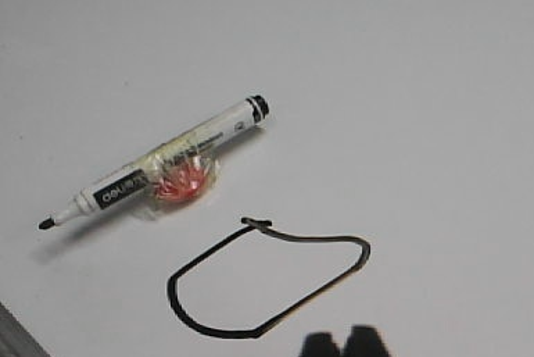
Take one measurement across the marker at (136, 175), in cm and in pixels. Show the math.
Actual size ≈ 13.9 cm
Opposite edges: (42, 229), (267, 102)
Size in the image = √((267 − 42)² + (229 − 102)²) = 258 px
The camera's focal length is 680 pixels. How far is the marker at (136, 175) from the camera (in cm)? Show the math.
Depth = focal length × actual size ÷ size in the image = 680 × 13.9 ÷ 258 = 36.6 cm
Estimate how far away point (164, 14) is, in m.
0.501
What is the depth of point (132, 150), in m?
0.414
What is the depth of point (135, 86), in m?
0.452
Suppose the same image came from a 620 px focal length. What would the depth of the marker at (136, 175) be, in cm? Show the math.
Depth = focal length × actual size ÷ size in the image = 620 × 13.9 ÷ 258 = 33.4 cm
